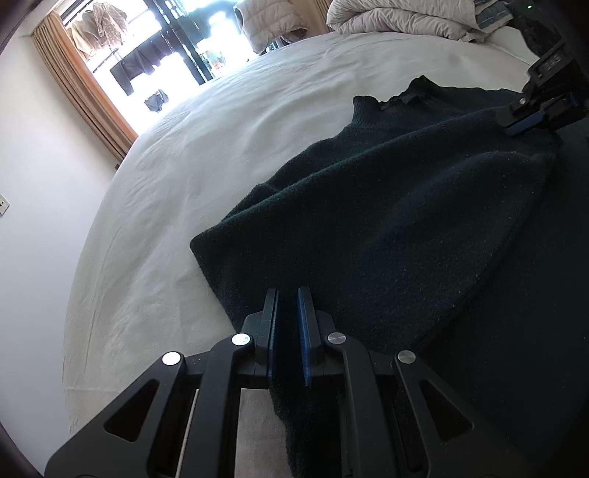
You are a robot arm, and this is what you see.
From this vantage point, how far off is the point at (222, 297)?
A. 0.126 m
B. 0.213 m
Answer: A
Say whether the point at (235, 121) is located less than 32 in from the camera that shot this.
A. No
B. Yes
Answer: B
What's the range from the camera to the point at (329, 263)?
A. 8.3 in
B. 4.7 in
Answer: B
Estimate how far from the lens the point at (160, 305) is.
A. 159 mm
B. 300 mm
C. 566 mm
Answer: A
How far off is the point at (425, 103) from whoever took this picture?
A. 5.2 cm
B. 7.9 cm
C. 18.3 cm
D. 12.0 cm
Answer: C
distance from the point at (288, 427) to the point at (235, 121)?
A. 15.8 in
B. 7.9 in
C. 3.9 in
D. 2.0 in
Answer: A
